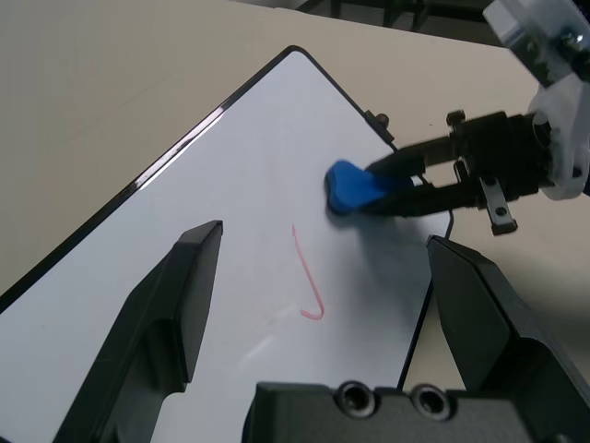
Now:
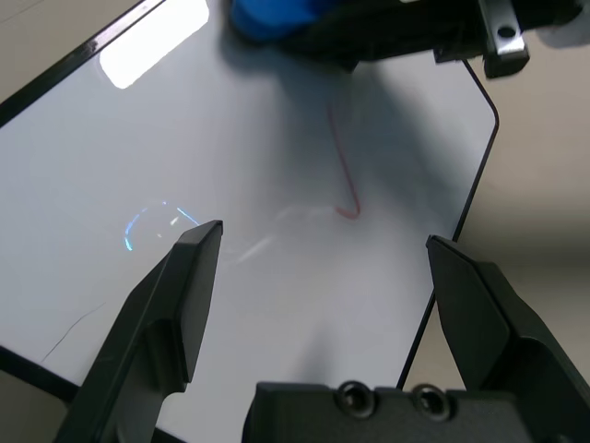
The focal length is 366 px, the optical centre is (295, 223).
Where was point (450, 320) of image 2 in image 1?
on the gripper
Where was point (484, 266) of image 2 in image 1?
on the gripper
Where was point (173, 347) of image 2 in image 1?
on the gripper
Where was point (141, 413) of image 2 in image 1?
on the gripper
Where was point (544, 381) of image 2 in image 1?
on the gripper
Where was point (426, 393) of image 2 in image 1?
on the gripper
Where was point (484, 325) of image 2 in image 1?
on the gripper
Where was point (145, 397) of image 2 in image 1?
on the gripper
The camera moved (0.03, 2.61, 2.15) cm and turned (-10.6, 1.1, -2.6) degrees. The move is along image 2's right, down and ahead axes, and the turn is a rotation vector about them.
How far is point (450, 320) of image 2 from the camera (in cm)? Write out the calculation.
In image 1: it moves with the camera, so can't triangulate
Estimated depth: about 10.6 cm
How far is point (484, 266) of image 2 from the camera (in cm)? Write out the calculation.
In image 1: it moves with the camera, so can't triangulate
Estimated depth: about 9.6 cm
